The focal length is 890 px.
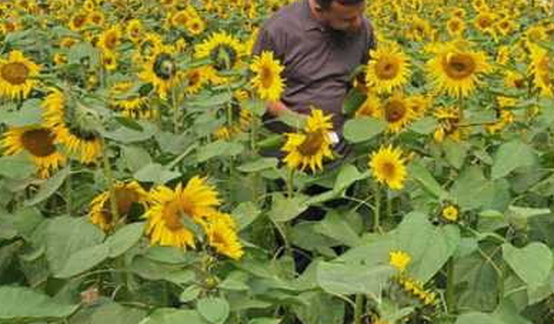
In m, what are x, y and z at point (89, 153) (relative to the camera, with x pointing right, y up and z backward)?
(-0.39, 0.02, -1.87)

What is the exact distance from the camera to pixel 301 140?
210cm

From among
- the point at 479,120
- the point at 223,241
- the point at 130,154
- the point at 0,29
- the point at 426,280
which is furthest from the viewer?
the point at 0,29

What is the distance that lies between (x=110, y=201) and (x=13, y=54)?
93cm

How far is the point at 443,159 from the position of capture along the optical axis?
2412 millimetres

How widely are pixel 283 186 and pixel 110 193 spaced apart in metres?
0.92

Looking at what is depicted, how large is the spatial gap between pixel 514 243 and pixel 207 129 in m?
0.88

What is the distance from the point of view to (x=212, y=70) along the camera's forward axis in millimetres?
2948

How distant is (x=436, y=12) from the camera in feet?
24.4

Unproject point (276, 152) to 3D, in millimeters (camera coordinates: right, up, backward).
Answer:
(-2, 33, -2966)

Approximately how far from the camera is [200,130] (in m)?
2.45

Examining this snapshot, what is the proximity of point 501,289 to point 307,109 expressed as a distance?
4.34ft

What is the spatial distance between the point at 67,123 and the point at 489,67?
49.7 inches

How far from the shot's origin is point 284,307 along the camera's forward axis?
6.43 ft

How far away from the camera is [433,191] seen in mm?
1657

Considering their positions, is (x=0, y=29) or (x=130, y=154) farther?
(x=0, y=29)

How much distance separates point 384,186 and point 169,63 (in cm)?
83

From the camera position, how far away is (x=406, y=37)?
4.95 metres

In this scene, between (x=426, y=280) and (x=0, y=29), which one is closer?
(x=426, y=280)

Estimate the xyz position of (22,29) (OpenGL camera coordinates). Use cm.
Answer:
(-149, 78, -526)

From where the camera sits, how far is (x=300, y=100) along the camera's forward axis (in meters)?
3.07

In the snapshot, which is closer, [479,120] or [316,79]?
[479,120]

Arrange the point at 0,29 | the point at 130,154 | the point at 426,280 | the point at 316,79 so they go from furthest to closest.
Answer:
the point at 0,29 → the point at 316,79 → the point at 130,154 → the point at 426,280
